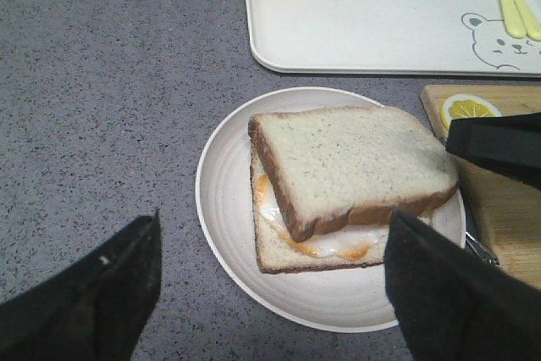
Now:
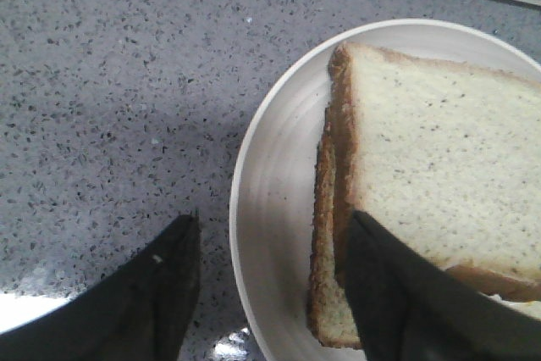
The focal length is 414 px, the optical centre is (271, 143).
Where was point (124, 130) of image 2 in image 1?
[129, 178]
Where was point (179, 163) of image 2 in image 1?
[165, 191]
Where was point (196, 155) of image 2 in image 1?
[175, 185]
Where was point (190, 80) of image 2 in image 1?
[166, 146]
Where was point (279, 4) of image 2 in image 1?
[216, 99]
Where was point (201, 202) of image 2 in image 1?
[180, 211]
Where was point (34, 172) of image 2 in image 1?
[75, 208]
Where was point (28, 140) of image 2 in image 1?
[71, 191]
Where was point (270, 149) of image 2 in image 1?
[219, 171]
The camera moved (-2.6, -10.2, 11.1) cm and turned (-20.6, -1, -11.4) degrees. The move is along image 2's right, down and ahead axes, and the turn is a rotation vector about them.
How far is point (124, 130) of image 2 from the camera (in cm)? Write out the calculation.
In image 1: (129, 178)
Lens distortion: small
With the camera's turn undone = (129, 178) rotated by (20.6, 1, 11.4) degrees = (142, -3)
Shift in y = -3 - 130 = -133 px
Pixels from centre = -3 - 143 = -146 px
Depth = (focal length × move down - pixels from centre × move ahead) / shift = (414 × (-10.2) - (-146) × 11.1) / (-133) = (-4222.8 - (-1620.6)) / (-133) = -2602.2 / (-133) = 19.6 cm
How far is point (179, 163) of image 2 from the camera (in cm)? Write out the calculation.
In image 1: (165, 191)
Lens distortion: small
With the camera's turn undone = (165, 191) rotated by (20.6, 1, 11.4) degrees = (177, 19)
Shift in y = 19 - 163 = -144 px
Pixels from centre = 19 - 143 = -124 px
Depth = (focal length × move down - pixels from centre × move ahead) / shift = (414 × (-10.2) - (-124) × 11.1) / (-144) = (-4222.8 - (-1376.4)) / (-144) = -2846.4 / (-144) = 19.8 cm
